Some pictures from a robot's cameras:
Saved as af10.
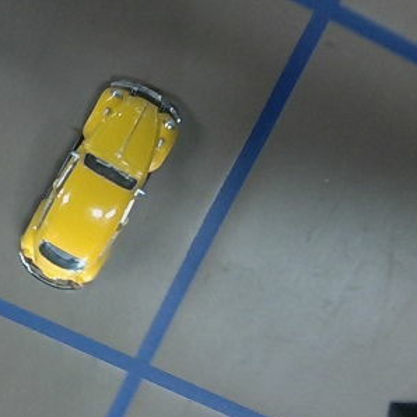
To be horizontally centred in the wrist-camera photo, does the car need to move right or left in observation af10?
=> Right
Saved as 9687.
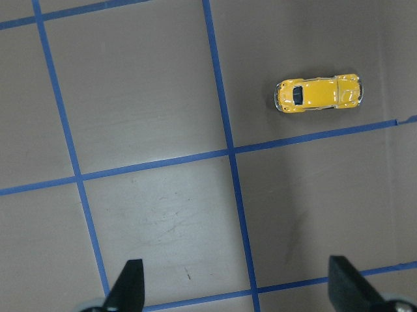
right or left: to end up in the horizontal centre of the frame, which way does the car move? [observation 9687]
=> Left
